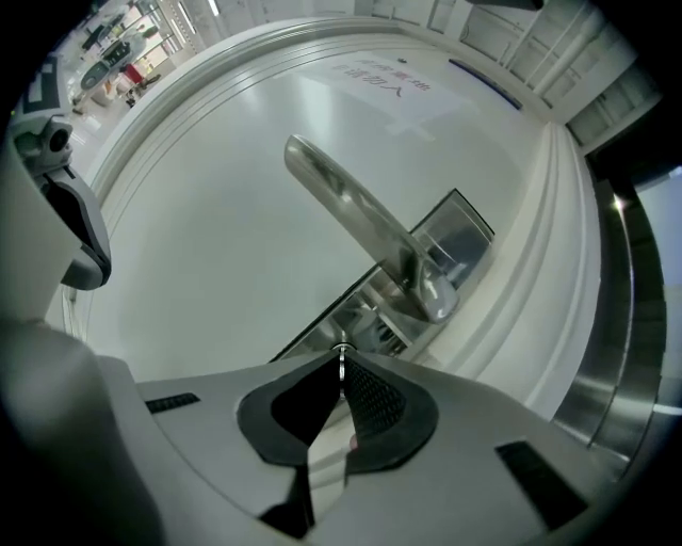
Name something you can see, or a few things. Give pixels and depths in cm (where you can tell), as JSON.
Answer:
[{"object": "lock plate", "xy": [460, 234], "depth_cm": 13.6}, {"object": "key", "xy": [341, 353]}]

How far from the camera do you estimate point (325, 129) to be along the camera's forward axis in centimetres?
16.0

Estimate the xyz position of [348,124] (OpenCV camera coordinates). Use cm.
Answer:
(0.6, -18.9, 16.1)

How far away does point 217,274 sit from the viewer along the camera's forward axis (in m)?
0.141

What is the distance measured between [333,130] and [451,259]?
0.201 meters

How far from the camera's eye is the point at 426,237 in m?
0.137

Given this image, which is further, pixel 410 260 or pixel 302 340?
pixel 302 340

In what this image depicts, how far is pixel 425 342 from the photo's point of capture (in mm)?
128

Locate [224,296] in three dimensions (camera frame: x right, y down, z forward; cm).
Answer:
(-12.0, 2.5, 13.8)

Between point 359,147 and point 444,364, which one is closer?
point 444,364

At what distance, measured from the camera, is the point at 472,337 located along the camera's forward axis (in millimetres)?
101

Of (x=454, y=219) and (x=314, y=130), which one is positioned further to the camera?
(x=314, y=130)

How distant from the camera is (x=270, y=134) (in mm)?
158

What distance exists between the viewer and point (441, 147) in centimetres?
15.6

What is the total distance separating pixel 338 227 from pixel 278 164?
106 millimetres

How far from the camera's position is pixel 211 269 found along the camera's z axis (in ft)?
0.464

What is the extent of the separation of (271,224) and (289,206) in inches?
1.00

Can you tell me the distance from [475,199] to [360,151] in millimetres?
144
